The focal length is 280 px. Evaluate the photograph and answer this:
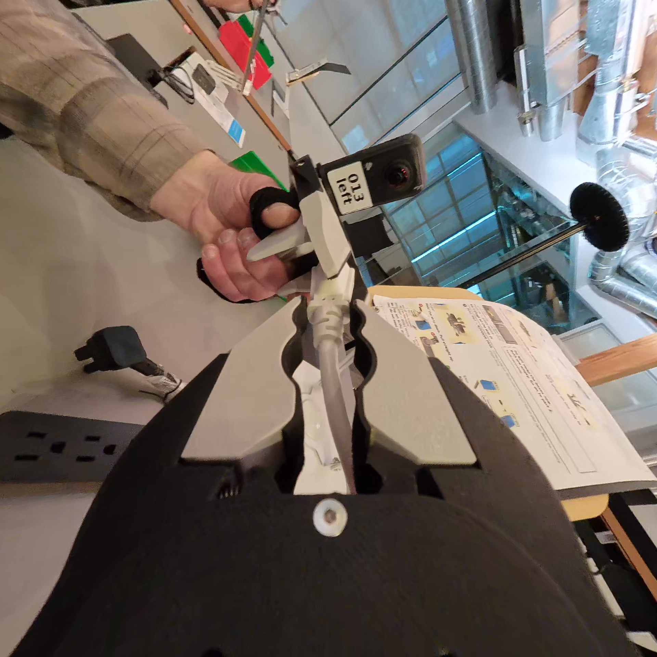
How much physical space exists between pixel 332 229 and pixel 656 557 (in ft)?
5.273

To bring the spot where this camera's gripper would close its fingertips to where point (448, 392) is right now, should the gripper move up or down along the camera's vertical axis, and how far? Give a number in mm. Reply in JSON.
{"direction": "down", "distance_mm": 33}

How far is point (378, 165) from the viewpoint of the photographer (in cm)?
22.5

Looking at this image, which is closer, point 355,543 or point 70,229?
point 355,543

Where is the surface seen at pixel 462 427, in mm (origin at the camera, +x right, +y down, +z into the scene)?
(34, 25, 71)

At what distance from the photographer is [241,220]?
213mm

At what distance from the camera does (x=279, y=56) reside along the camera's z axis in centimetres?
384.8

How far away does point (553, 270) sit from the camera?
395.2 cm

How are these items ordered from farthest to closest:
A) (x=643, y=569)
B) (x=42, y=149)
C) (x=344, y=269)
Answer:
(x=643, y=569), (x=42, y=149), (x=344, y=269)

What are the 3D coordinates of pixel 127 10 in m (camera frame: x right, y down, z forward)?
(-0.631, -0.997, 0.864)

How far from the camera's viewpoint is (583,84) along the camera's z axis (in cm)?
295.8

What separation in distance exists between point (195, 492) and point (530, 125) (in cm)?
479.1

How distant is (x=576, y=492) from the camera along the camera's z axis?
29.1cm

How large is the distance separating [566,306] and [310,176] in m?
5.227

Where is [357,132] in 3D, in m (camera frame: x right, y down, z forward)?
(0.486, -3.326, 4.688)

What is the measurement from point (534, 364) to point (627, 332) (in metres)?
3.988

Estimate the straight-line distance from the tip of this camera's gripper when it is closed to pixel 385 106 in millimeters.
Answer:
5664

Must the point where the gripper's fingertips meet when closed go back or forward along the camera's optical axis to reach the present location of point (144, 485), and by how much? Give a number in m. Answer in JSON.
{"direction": "back", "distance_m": 0.095}

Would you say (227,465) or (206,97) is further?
(206,97)

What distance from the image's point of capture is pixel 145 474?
6.0 cm

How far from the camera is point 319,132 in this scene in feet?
14.986

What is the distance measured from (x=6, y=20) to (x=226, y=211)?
0.577ft

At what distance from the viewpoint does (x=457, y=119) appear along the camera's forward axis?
14.313 feet

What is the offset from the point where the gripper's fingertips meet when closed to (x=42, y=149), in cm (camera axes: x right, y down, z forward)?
(-22.3, -12.5, 6.2)

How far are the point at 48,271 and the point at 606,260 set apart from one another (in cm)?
394.4

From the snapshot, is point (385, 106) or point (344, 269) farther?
point (385, 106)

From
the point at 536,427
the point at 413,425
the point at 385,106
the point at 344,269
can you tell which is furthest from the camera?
the point at 385,106
